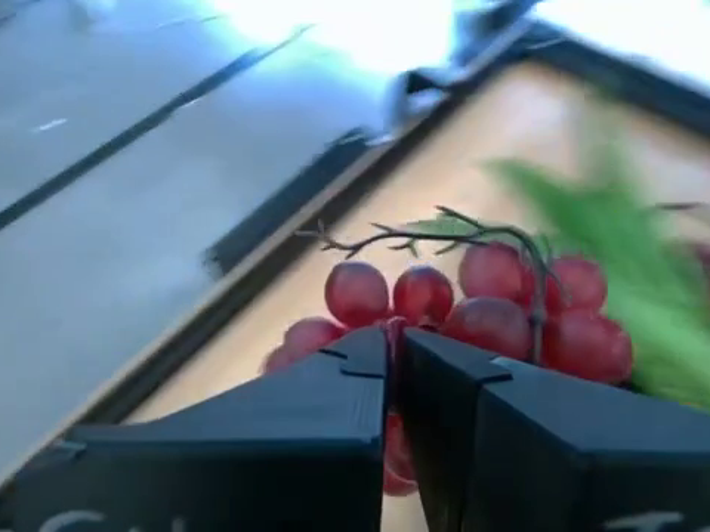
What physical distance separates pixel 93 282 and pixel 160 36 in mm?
1203

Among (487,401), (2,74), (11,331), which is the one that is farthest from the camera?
(2,74)

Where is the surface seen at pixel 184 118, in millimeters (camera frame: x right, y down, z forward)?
(-609, -524, 1699)

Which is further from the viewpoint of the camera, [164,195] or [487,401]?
[164,195]

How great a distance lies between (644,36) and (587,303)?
0.709 meters

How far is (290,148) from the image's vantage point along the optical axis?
5.288 feet

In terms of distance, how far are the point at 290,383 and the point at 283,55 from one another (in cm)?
205.7

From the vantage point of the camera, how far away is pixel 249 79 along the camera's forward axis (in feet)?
5.987

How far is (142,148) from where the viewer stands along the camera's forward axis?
161.6cm

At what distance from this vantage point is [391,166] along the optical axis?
539mm

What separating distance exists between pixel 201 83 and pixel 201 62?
13.2 cm

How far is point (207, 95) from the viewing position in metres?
1.775

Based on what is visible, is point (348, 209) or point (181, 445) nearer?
point (181, 445)

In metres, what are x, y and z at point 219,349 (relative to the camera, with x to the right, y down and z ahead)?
(-0.117, 0.072, 0.411)

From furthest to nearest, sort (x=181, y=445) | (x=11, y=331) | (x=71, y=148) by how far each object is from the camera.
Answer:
(x=71, y=148) → (x=11, y=331) → (x=181, y=445)

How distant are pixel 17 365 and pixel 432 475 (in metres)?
1.409

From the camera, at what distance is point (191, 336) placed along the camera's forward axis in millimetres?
408

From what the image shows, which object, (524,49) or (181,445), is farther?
(524,49)

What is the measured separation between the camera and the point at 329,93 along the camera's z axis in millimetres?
1775

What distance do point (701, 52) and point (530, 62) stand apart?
23.4 centimetres

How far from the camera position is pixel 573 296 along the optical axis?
139mm

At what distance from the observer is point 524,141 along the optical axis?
1.836 ft

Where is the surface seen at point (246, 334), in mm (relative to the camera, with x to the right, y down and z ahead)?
(-95, 60, 419)
